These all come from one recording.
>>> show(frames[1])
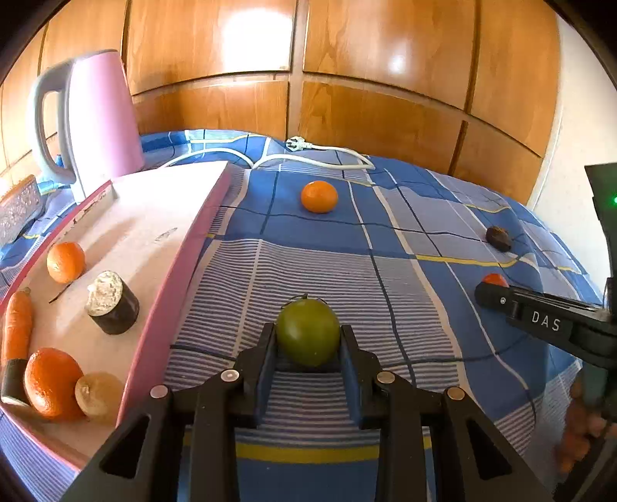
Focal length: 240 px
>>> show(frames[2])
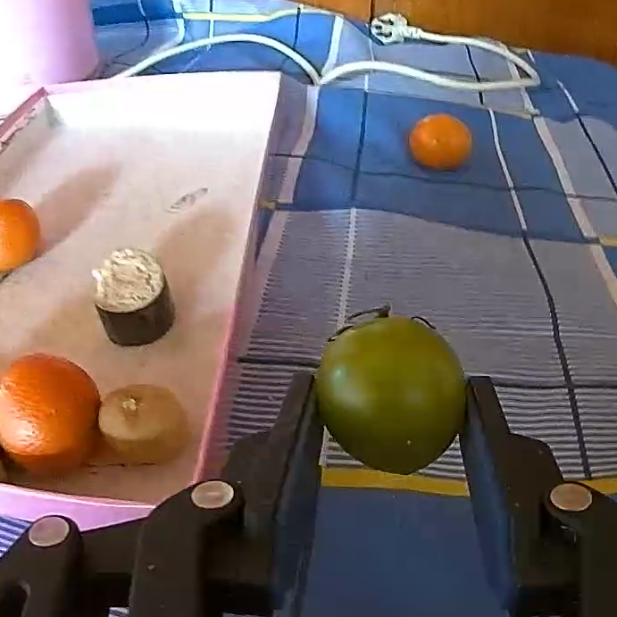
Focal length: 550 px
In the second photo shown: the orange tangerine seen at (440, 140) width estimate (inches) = 1.6
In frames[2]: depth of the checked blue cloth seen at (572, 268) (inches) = 10.7
